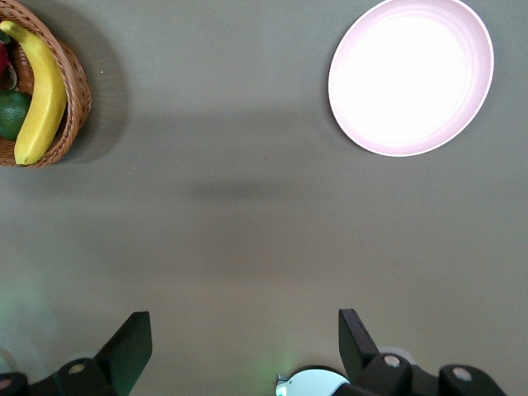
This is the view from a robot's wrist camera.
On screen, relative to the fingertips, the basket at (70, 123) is higher.
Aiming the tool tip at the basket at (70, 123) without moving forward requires 0.272 m to the left and 0.135 m up.
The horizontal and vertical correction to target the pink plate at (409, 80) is 0.203 m to the right and 0.186 m up.
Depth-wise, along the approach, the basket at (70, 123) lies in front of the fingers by 0.319 m.
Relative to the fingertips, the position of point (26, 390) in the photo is lower.
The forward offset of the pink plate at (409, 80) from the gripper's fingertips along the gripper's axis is 0.275 m.
